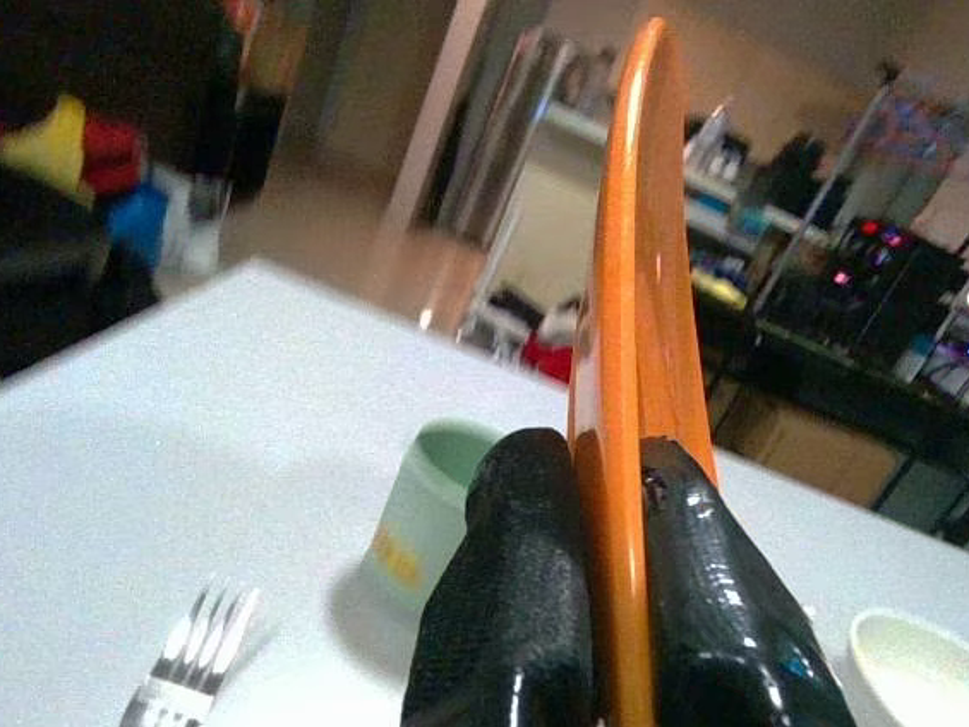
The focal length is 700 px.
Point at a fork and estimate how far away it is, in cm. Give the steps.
Pixel: (163, 686)
Opposite edges: (137, 690), (197, 726)
Span in pixels = √((197 - 137)² + (726 - 690)²) = 70 px
True span ≈ 2.8 cm
Distance = focal length × true span / span in pixels = 700 × 2.8 / 70 = 28.0 cm
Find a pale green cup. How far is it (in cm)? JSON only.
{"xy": [424, 530], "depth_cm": 32.5}
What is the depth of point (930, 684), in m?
0.441
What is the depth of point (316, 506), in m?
0.411
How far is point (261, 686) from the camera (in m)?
0.289
